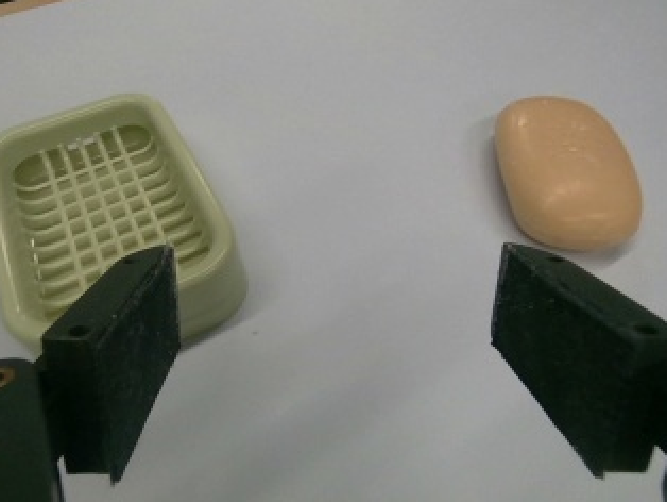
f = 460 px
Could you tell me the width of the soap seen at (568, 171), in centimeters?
5.8
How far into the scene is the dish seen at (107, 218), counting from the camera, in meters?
0.197
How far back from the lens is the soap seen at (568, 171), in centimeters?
19.9
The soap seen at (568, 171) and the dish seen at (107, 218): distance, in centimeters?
20.0
